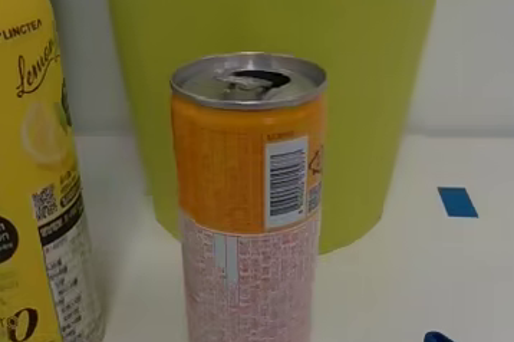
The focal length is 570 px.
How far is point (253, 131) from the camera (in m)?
0.17
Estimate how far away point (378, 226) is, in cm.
34.7
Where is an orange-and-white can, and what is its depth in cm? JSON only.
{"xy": [247, 226], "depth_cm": 18.4}
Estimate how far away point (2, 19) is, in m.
0.18
